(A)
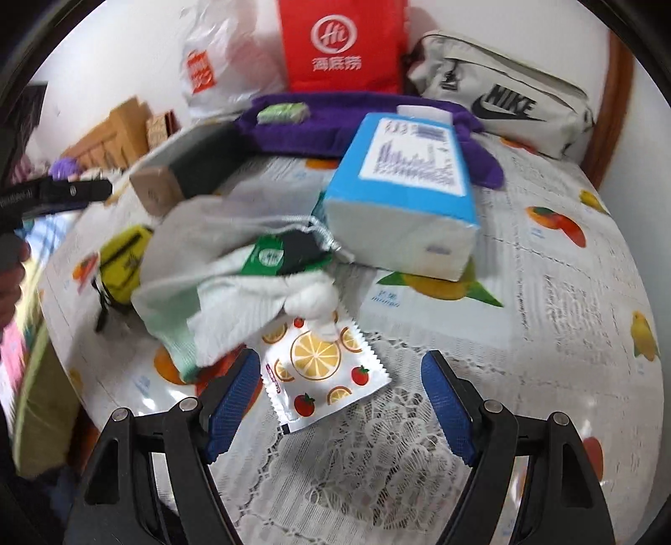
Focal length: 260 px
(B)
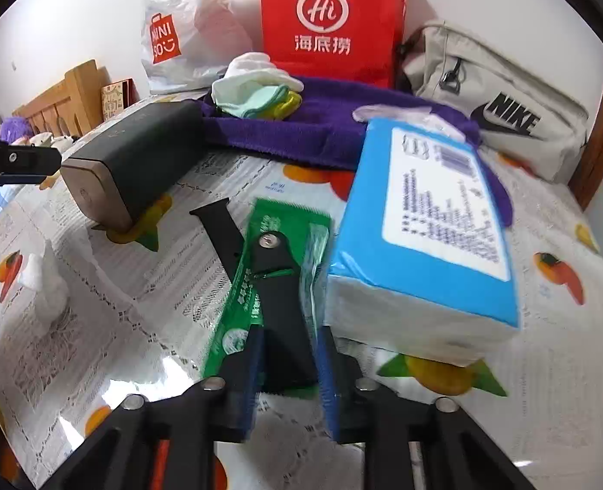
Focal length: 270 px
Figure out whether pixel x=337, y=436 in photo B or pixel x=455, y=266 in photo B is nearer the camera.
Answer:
Pixel x=337, y=436 in photo B
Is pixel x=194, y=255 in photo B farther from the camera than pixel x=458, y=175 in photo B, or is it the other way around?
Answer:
Pixel x=194, y=255 in photo B
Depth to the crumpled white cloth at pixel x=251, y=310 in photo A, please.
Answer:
13.6 centimeters
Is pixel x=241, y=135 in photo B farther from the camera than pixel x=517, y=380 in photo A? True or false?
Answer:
True
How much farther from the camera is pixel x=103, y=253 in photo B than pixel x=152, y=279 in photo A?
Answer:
2.2 centimeters
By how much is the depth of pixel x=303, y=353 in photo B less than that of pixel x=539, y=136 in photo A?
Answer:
19.1 centimeters
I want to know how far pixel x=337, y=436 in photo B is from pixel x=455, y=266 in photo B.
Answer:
7.6 centimeters
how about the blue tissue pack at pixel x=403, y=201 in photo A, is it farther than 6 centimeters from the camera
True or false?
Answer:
True
